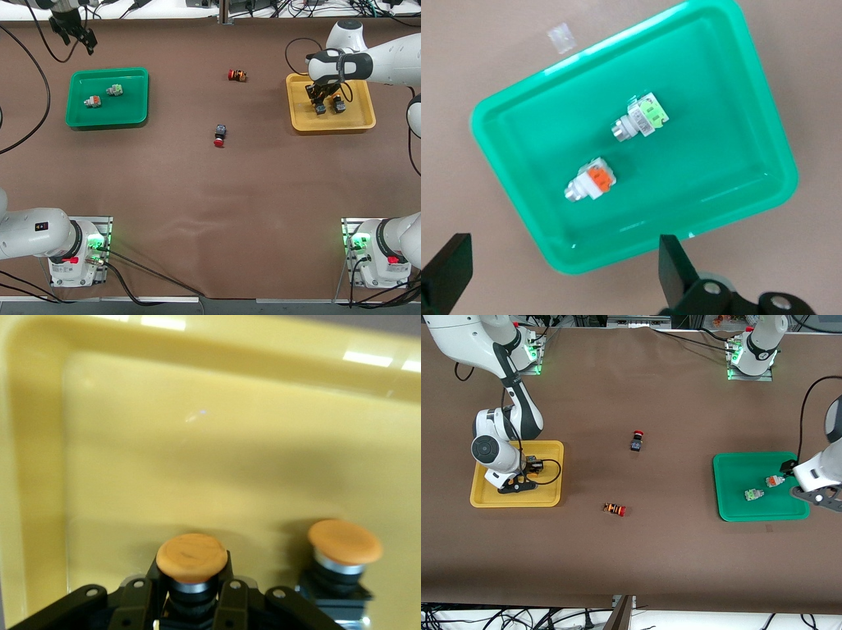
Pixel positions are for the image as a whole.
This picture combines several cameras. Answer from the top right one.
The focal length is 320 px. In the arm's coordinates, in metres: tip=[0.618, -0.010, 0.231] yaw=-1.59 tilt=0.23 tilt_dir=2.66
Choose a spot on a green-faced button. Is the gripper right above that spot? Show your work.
Green-faced button: at (649, 114)
Where the gripper would land: (598, 115)
Gap right in the picture ≈ 0.059 m
Gap up in the picture ≈ 0.011 m
Picture right, in the arm's axes = (cos(yaw), sin(yaw)) = (cos(-1.59), sin(-1.59)) = (-0.019, -1.000)
Picture up, in the arm's axes = (-sin(yaw), cos(yaw)) = (1.000, -0.019)
Move = gap right * picture right + gap up * picture up = 0.059 * (-0.019, -1.000) + 0.011 * (1.000, -0.019) = (0.010, -0.059) m
Goal = tip + move = (0.618, -0.010) + (0.010, -0.059) = (0.628, -0.069) m
Length of the move = sqrt(0.010^2 + (-0.059)^2) = 0.060 m
Lined up (within 0.02 m)? 0.060 >= 0.02, so no
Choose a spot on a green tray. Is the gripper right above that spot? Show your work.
Green tray: at (715, 78)
Where the gripper would land: (598, 115)
Gap right in the picture ≈ 0.137 m
Gap up in the picture ≈ 0.047 m
Picture right, in the arm's axes = (cos(yaw), sin(yaw)) = (cos(-1.59), sin(-1.59)) = (-0.019, -1.000)
Picture up, in the arm's axes = (-sin(yaw), cos(yaw)) = (1.000, -0.019)
Move = gap right * picture right + gap up * picture up = 0.137 * (-0.019, -1.000) + 0.047 * (1.000, -0.019) = (0.044, -0.138) m
Goal = tip + move = (0.618, -0.010) + (0.044, -0.138) = (0.662, -0.148) m
Length of the move = sqrt(0.044^2 + (-0.138)^2) = 0.145 m
Lined up (within 0.02 m)? 0.145 >= 0.02, so no
